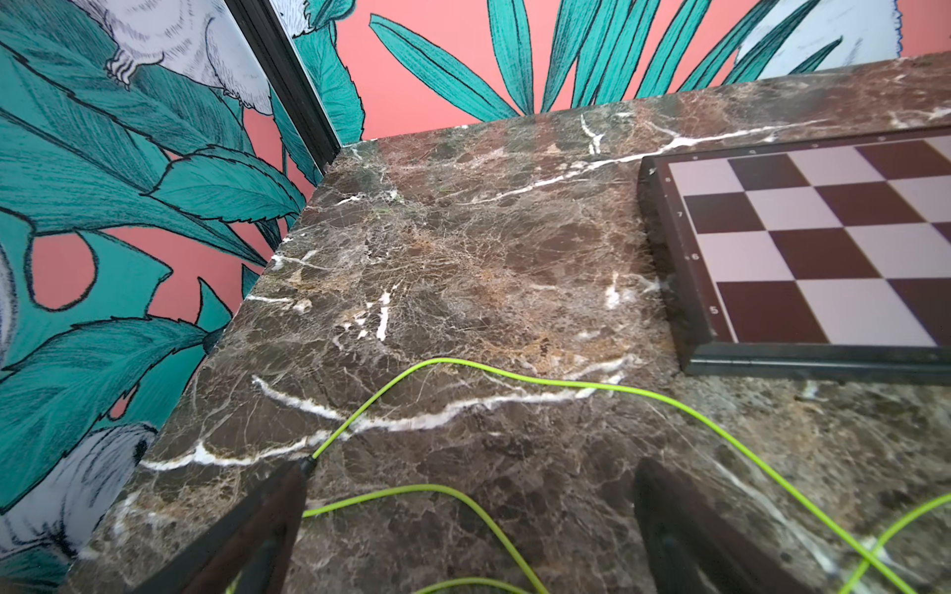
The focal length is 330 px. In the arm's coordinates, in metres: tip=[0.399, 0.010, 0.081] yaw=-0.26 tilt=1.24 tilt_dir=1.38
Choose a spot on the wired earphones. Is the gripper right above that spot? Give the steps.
Wired earphones: pixel (515, 377)
Spot straight below the gripper: (496, 523)
Error right in the image: about 0.015 m
Error up in the image: about 0.062 m
Image right, in the arm's axes = (cos(yaw), sin(yaw)) = (cos(-0.26), sin(-0.26)) = (0.966, -0.257)
Image up, in the arm's axes = (-sin(yaw), cos(yaw)) = (0.257, 0.966)
Move = error right * image right + error up * image up = 0.015 * (0.966, -0.257) + 0.062 * (0.257, 0.966) = (0.030, 0.056) m
Target = tip + move = (0.399, 0.010) + (0.030, 0.056) = (0.429, 0.066) m
Length of the move = sqrt(0.030^2 + 0.056^2) = 0.064 m
Lined up (within 0.02 m)? 0.064 >= 0.02, so no
